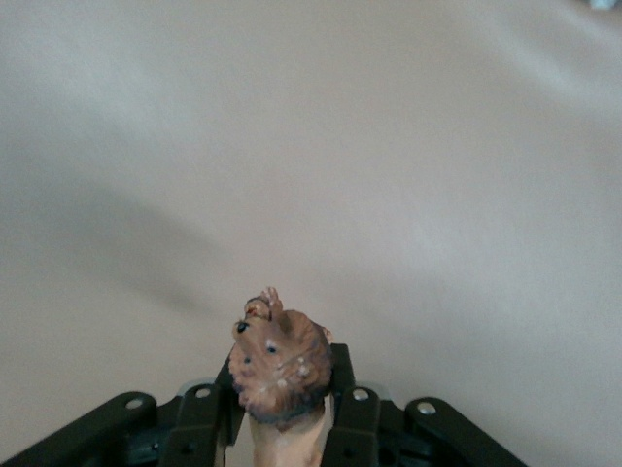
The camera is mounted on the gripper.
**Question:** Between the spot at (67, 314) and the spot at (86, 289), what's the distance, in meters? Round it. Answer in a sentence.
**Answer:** The direct distance between the spot at (67, 314) and the spot at (86, 289) works out to 0.03 meters.

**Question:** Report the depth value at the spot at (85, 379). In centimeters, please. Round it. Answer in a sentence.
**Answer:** The distance from the camera to the spot at (85, 379) is 35 centimeters.

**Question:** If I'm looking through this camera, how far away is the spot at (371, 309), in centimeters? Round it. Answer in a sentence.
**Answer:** Measured from the camera, the spot at (371, 309) is 37 centimeters away.

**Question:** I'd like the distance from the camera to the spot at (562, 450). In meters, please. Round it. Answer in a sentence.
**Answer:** The camera sees the spot at (562, 450) at a depth of 0.41 meters.

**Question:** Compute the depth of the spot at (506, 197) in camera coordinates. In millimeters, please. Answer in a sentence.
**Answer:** The z-distance from the camera to the spot at (506, 197) is 365 millimeters.

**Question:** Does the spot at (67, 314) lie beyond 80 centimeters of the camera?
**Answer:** no

